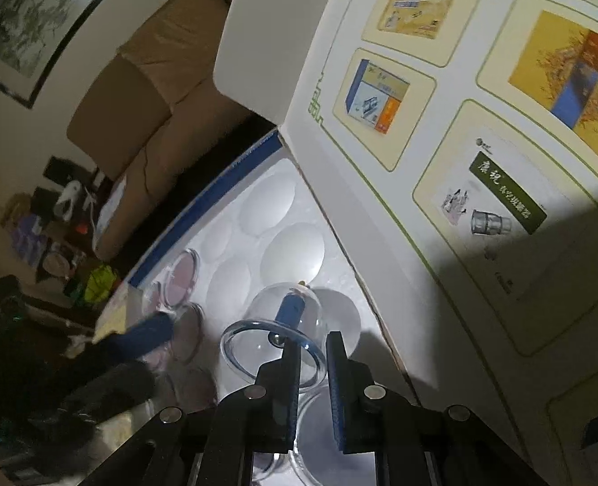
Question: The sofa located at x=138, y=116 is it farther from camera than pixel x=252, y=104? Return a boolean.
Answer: True

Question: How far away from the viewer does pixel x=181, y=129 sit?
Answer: Around 90.5cm.

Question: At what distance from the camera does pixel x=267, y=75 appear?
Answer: 19.4cm, roughly.

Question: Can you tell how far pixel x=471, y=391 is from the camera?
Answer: Its depth is about 6.6cm.

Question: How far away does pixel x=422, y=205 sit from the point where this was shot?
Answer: I'd say 8.9cm.

